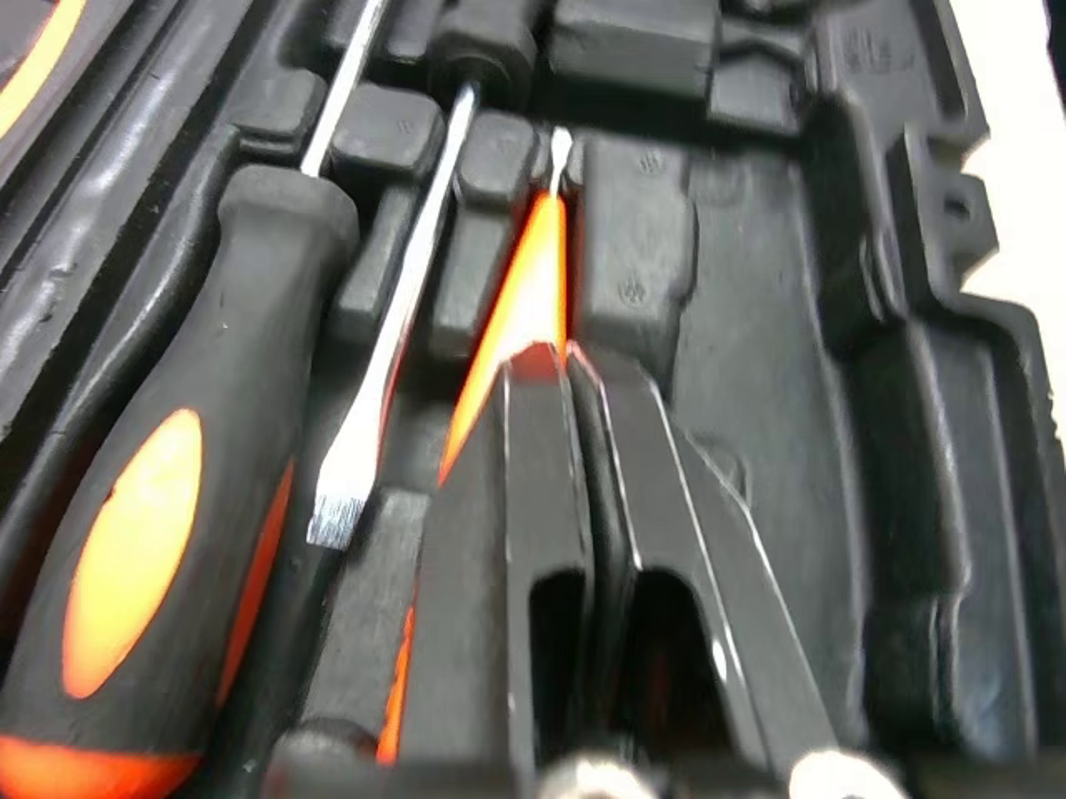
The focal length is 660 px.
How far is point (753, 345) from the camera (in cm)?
12.2
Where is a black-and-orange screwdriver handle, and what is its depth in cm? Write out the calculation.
Position in the image: (157, 565)
Edges: (92, 463), (280, 528)
Apparent size = sqrt((280 - 92)^2 + (528 - 463)^2) = 199 px
Actual size ≈ 2.4 cm
Distance from the camera = focal length * actual size / apparent size = 660 * 2.4 / 199 = 8.0 cm
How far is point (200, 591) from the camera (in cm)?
7.6
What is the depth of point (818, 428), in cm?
11.6
